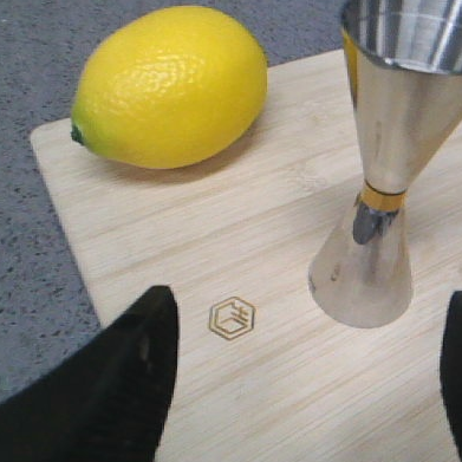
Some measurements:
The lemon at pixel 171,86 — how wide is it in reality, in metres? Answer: 0.078 m
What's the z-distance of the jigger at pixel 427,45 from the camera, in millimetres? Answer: 168 mm
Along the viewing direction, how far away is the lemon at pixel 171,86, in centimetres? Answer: 22.8 cm
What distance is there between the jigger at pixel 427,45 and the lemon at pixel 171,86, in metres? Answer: 0.107 m
